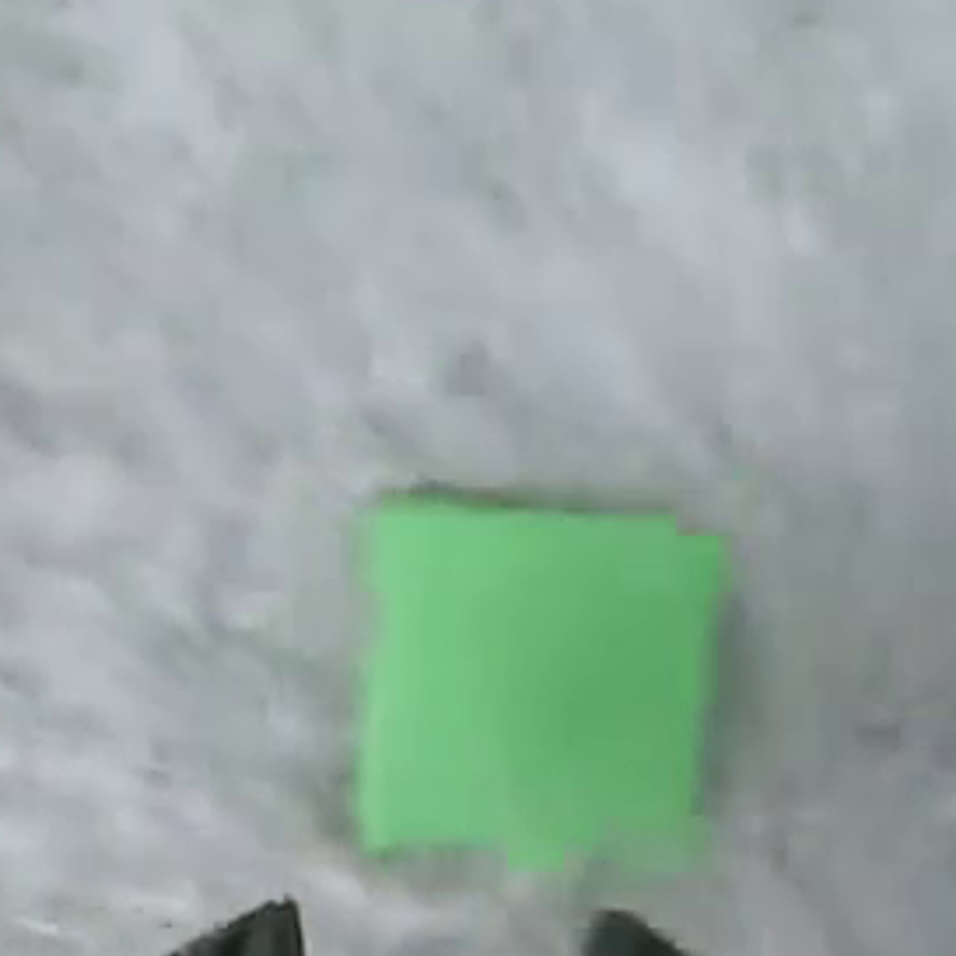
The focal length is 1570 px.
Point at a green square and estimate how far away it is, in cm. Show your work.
Location: (534, 681)
Opposite edges: (517, 866), (550, 506)
Size in the image = √((550 − 517)² + (866 − 506)²) = 362 px
True size ≈ 4.0 cm
Distance = focal length × true size / size in the image = 1570 × 4.0 / 362 = 17.3 cm
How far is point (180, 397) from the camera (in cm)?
15.9
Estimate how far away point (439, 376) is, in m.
0.160
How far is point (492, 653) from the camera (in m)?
0.165
